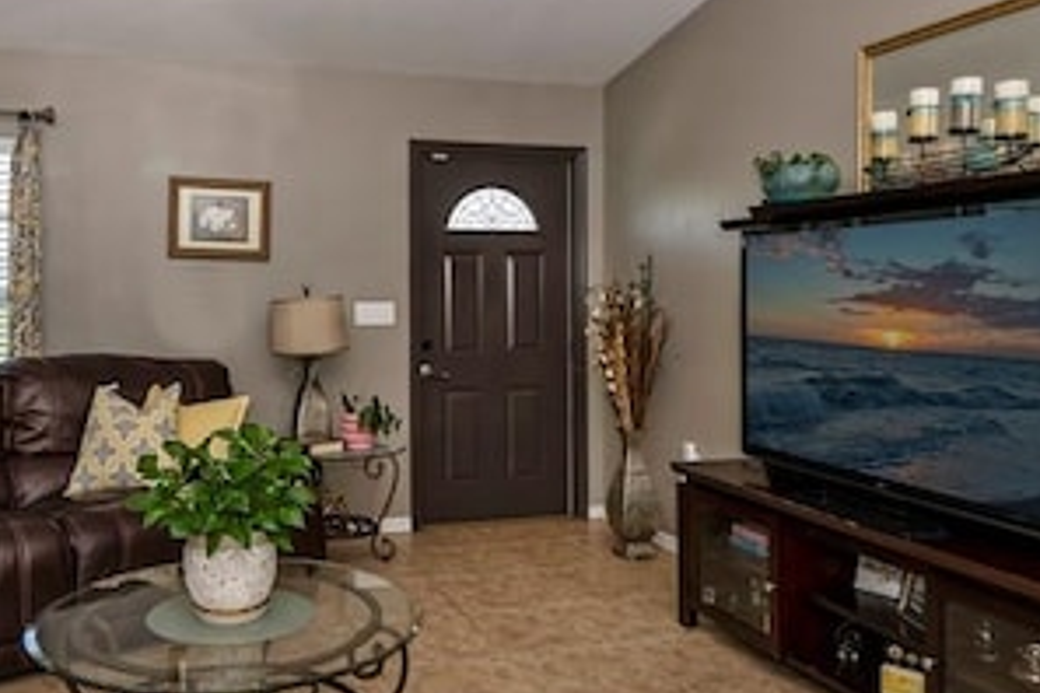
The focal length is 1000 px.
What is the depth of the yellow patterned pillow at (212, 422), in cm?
419.5
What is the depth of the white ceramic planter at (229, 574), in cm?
247.7
